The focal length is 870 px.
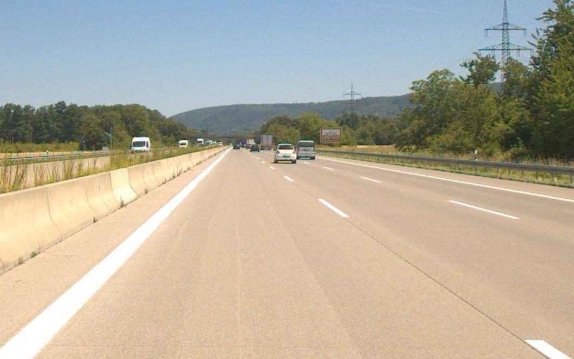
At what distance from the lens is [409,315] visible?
798cm

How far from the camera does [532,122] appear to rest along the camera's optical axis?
70.6m

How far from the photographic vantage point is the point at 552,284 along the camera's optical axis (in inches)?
385

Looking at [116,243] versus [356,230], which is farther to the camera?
[356,230]

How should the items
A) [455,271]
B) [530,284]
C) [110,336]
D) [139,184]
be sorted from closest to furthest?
[110,336] < [530,284] < [455,271] < [139,184]

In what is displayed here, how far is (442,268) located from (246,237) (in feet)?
13.3

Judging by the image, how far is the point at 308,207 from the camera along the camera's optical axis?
2083 cm

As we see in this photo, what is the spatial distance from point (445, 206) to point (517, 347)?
15326 millimetres

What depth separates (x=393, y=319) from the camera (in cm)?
775

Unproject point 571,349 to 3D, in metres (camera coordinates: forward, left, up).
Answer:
(6.73, -2.15, -1.22)

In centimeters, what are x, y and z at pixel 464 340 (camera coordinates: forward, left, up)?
(691, -138, -120)

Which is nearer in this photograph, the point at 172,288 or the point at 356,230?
the point at 172,288

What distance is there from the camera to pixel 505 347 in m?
6.72

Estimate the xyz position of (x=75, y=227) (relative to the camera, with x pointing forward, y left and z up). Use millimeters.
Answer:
(14635, 3574, -760)

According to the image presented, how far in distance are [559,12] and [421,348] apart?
62.1 metres

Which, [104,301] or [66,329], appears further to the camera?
[104,301]

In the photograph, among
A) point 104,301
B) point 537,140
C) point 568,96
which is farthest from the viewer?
point 537,140

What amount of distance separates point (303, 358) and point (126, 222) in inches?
432

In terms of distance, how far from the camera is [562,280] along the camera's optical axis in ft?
33.0

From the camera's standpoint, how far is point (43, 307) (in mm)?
8059

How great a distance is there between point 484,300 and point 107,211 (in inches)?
427

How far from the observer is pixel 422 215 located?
19.2 metres

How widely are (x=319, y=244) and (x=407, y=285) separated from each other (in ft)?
12.9
